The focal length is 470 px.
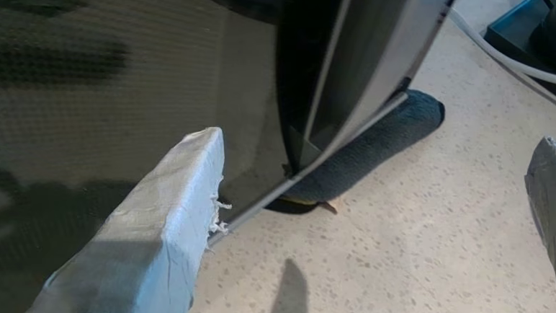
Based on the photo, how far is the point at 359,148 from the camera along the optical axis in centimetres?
30.7

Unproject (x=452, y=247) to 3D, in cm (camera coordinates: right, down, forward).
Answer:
(11.5, 6.0, 29.6)

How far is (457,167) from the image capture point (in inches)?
13.47

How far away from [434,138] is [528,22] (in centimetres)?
23.8

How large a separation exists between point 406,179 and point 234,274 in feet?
0.467

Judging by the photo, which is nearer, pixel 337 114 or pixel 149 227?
pixel 149 227

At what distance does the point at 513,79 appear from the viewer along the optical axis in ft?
1.422

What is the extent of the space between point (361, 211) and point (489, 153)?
132 millimetres

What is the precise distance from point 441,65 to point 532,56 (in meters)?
0.109

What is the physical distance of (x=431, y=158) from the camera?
0.345m

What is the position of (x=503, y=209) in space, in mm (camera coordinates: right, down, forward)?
(164, 38, 323)

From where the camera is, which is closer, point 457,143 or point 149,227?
point 149,227

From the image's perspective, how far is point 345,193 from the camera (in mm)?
310

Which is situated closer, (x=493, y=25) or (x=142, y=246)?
(x=142, y=246)

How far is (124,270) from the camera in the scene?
0.266 feet

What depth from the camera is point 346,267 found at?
0.904 feet

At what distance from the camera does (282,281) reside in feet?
0.863
